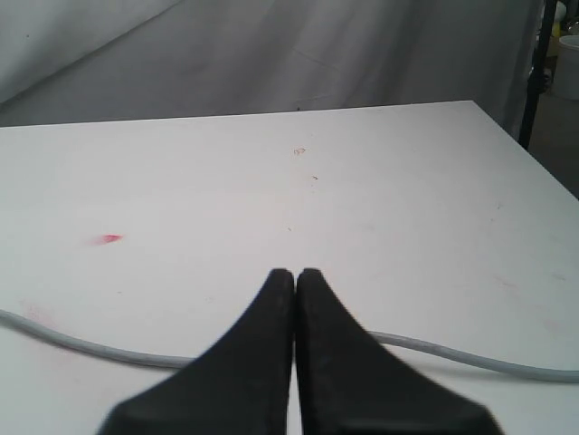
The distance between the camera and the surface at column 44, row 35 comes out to eighty-three centimetres.
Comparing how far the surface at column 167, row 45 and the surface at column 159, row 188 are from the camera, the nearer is the surface at column 159, row 188.
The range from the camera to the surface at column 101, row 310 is thirty-six centimetres.
